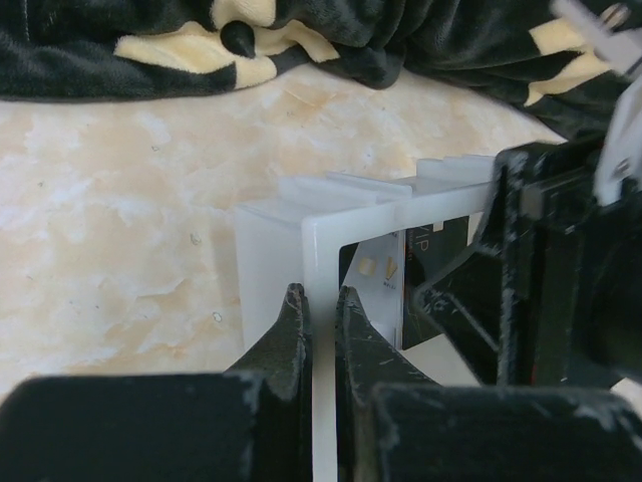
For this image, is the spot at pixel 234,244 less than 18 centimeters away from the camera?
No.
Which sits in front relative to the camera, the spot at pixel 638,37 or the spot at pixel 28,331? Tell me briefly.
The spot at pixel 638,37 is in front.
distance from camera to the spot at pixel 592,28 in centimeters? Tell me briefly.
About 11.7 centimeters.
Find the depth of the spot at pixel 502,265. Give it in centimeters. Tell me briefly.
It's about 14.3 centimeters away.
How far apart are the spot at pixel 110,250 and the spot at pixel 502,265 in real space, point to point in centimeters? Tell me briefly.
Around 19.1 centimeters, point to point.
camera to the spot at pixel 382,126 distance pls
Give it in centimeters. Tell me briefly.
Somewhere near 34.9 centimeters.
